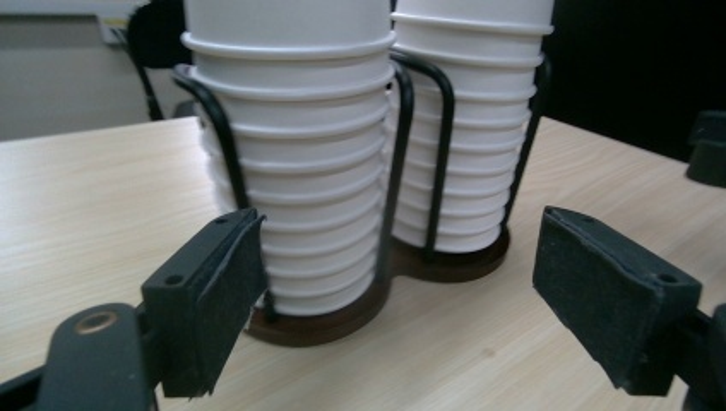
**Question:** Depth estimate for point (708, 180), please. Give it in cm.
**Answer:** 20.5 centimeters

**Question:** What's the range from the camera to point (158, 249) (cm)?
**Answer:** 25.5 centimeters

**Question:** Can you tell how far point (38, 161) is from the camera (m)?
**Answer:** 0.358 meters

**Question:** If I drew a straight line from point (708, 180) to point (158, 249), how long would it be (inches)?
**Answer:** 13.4 inches

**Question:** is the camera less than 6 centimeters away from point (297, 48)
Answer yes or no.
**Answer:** No

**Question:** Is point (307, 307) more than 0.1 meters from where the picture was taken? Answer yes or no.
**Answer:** Yes

